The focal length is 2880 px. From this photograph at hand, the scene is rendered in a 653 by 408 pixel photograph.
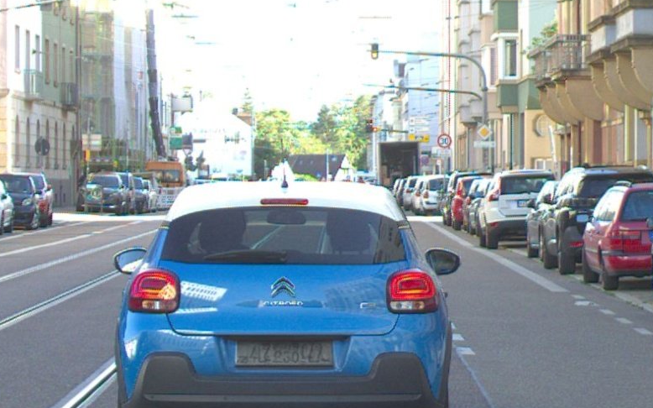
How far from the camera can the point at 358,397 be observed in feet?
44.8

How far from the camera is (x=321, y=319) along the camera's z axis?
13.7 meters

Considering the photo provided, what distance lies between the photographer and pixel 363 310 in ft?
45.1

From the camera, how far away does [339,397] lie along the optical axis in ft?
44.8

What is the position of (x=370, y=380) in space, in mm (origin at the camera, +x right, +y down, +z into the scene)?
(208, 834, 13645)

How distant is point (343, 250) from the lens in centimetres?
1386

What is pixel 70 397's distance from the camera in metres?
20.3

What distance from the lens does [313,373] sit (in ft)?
44.8

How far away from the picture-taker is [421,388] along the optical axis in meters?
13.7

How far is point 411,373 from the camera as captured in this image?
44.9 ft
